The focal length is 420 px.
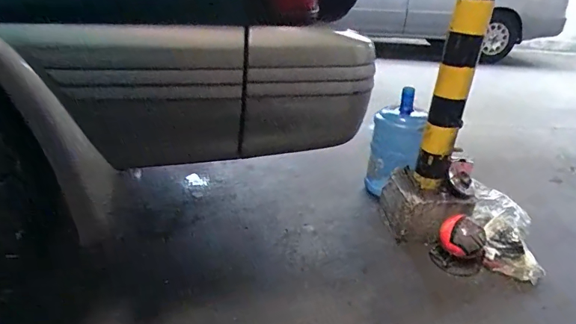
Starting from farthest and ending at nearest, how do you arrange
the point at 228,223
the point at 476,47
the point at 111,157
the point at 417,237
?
the point at 228,223 → the point at 417,237 → the point at 476,47 → the point at 111,157

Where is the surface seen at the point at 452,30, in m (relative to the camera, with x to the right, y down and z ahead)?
(0.518, -0.412, 1.313)

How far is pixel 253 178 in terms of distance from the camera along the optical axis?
1.92m

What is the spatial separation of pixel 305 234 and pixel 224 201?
1.256 ft

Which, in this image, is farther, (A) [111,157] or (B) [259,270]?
(B) [259,270]

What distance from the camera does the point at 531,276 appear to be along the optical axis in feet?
4.41

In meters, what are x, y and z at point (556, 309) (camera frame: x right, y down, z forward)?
(0.810, 0.446, 1.263)

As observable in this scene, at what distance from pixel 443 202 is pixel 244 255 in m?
0.70

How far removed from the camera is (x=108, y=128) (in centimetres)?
83.8

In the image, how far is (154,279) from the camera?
1.08 meters

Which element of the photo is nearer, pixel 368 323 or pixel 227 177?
pixel 368 323

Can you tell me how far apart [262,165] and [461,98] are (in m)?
0.93

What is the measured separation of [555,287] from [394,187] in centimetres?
58.6

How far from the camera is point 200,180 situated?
185.3cm

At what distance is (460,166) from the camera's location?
1464 millimetres

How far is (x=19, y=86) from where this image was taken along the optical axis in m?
0.78

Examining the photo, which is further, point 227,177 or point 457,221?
point 227,177

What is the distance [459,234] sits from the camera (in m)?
1.33

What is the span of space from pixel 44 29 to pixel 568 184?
2249 millimetres

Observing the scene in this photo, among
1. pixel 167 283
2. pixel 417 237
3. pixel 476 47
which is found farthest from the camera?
pixel 417 237

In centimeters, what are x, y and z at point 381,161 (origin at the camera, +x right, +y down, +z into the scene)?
(38.6, -0.2, 173.1)

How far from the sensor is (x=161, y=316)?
44.87 inches

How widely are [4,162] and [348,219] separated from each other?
114.0 centimetres
